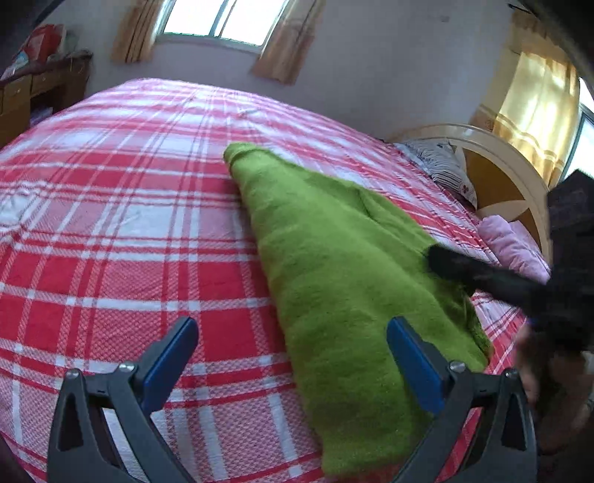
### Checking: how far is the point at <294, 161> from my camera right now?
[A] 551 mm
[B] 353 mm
[B]

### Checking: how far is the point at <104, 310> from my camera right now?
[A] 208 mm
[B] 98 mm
[B]

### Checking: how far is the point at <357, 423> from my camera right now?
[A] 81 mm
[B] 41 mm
[A]

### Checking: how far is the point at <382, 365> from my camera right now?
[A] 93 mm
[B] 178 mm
[A]

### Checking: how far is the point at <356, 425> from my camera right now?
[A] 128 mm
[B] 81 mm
[B]

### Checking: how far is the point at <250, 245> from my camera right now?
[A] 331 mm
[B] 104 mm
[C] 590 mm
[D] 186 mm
[D]

